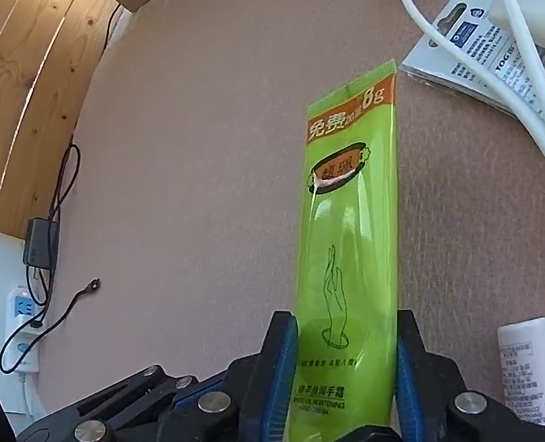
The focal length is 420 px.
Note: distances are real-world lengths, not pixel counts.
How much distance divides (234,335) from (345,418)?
12.9 cm

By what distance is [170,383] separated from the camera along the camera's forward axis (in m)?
0.144

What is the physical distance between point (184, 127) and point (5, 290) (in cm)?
43.1

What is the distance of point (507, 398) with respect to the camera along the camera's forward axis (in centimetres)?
10.7

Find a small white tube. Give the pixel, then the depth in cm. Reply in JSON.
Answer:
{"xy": [531, 372], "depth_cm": 10.0}

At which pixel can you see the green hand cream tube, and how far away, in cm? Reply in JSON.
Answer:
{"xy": [348, 280], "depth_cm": 11.6}

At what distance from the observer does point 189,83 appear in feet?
1.097

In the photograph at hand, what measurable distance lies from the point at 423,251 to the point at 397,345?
6.2 cm

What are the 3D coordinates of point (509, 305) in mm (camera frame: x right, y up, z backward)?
(82, -30, -126)

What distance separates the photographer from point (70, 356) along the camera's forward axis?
415mm

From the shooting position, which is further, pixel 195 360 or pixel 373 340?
pixel 195 360

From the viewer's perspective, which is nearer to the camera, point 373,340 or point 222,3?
point 373,340

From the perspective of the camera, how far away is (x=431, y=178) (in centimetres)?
16.0

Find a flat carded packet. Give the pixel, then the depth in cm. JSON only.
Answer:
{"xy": [508, 67], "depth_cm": 13.4}

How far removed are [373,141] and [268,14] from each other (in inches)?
7.85

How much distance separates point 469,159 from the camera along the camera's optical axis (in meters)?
0.149

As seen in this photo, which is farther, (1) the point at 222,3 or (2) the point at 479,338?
(1) the point at 222,3

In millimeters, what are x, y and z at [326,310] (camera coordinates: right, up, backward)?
(15, -26, -119)

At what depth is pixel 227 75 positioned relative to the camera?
293 mm

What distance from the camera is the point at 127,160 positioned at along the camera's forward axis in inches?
15.40

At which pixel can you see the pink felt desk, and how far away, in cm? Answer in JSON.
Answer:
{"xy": [217, 127], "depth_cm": 28.3}
